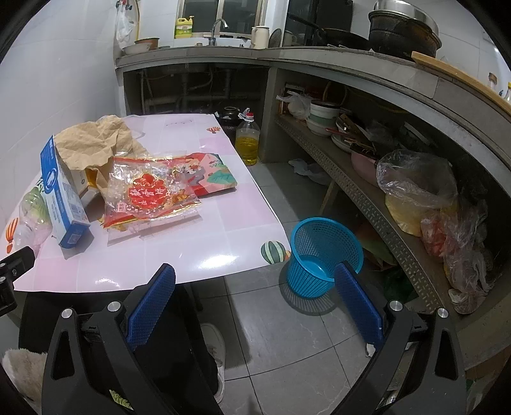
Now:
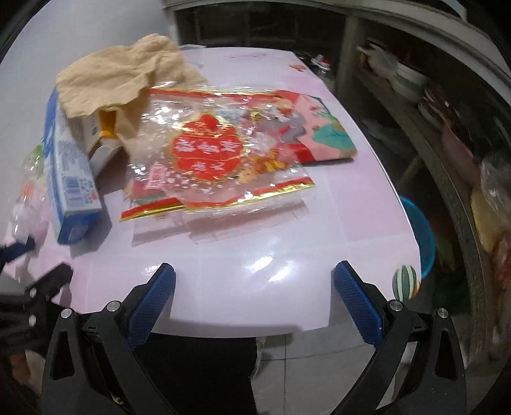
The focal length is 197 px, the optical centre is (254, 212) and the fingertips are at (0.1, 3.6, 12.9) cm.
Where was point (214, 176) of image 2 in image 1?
[151, 207]
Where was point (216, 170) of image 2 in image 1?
[152, 204]
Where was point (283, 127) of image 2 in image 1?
[191, 177]
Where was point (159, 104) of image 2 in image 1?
[119, 167]
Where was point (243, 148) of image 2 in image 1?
[167, 191]
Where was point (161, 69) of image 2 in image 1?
[119, 143]
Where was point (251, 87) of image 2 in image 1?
[173, 154]
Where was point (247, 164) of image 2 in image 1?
[168, 199]
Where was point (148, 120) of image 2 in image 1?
[113, 177]
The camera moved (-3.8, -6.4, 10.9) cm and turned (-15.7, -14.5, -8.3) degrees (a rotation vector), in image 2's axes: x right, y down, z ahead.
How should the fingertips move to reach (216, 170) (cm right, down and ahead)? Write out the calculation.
In image 1: (152, 204)
Lens distortion: too large to triangulate
Depth: about 14.5 cm
Right of the camera = (x - centre x) * depth / focal length = (216 - 254) * 14.5 / 197 = -2.8 cm
Down from the camera = (y - centre y) * depth / focal length = (170 - 212) * 14.5 / 197 = -3.1 cm
From the fingertips = (right, down, depth) - fingertips = (-2.8, -3.1, 14.5) - (0.1, 3.6, 12.9) = (-2.9, -6.7, 1.6) cm
Is that point where the fingertips would close? no
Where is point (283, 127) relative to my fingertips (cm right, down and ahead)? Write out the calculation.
In image 1: (191, 177)
Lens distortion: too large to triangulate
Depth: about 17.1 cm
Right of the camera: about 2.7 cm
Down from the camera: about -8.0 cm
From the fingertips = (right, down, depth) - fingertips = (2.7, -8.0, 17.1) - (0.1, 3.6, 12.9) = (2.6, -11.6, 4.2) cm
Is that point where the fingertips would close? no
